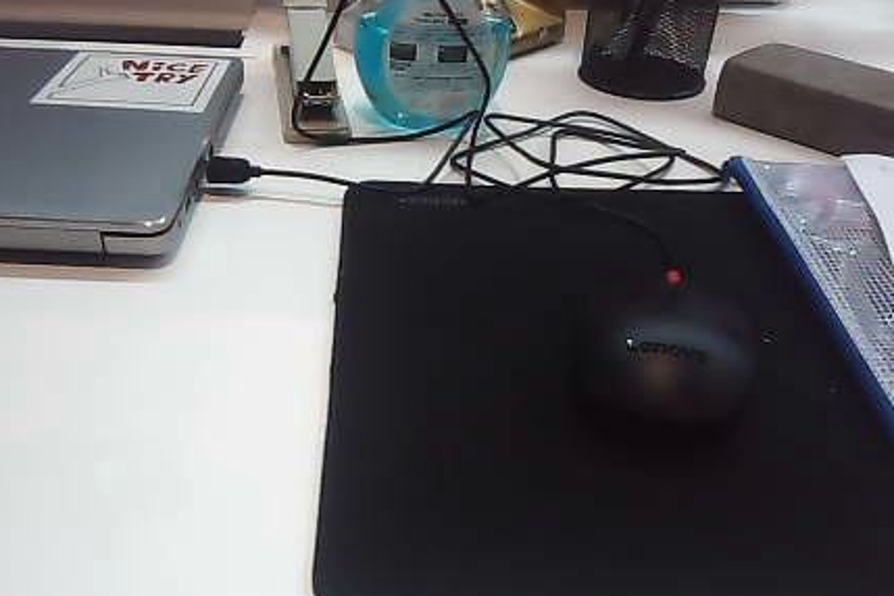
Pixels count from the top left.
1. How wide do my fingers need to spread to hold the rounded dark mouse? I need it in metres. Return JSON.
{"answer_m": 0.058}
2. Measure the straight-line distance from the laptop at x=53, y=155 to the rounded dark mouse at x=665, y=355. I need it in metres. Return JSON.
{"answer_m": 0.299}
